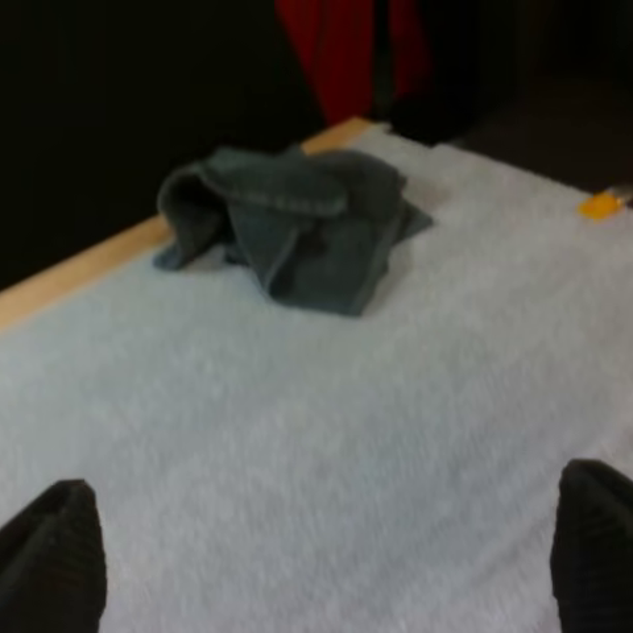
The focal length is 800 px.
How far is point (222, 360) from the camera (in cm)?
62.6
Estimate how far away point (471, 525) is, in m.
0.482
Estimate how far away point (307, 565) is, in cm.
47.2
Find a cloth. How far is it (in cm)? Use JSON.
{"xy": [317, 223], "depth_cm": 72.7}
